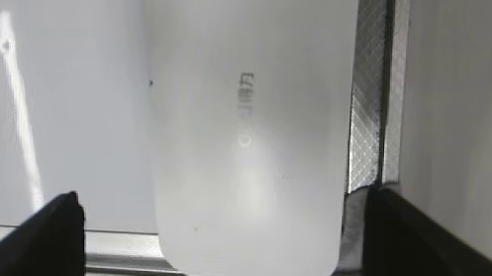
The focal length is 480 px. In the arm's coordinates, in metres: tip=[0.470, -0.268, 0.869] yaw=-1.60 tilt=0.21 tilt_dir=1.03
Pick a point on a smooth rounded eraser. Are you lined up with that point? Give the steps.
Smooth rounded eraser: at (249, 89)
Spot straight below the gripper: (241, 161)
Gap right in the picture ≈ 0.002 m
Gap up in the picture ≈ 0.024 m
Picture right, in the arm's axes = (cos(yaw), sin(yaw)) = (cos(-1.60), sin(-1.60)) = (-0.029, -1.000)
Picture up, in the arm's axes = (-sin(yaw), cos(yaw)) = (1.000, -0.029)
Move = gap right × picture right + gap up × picture up = 0.002 × (-0.029, -1.000) + 0.024 × (1.000, -0.029) = (0.024, -0.003) m
Target = tip + move = (0.470, -0.268) + (0.024, -0.003) = (0.494, -0.271) m
Length of the move = √(0.024² + (-0.003)²) = 0.024 m
Lined up (within 0.02 m)? 0.024 ≥ 0.02, so no
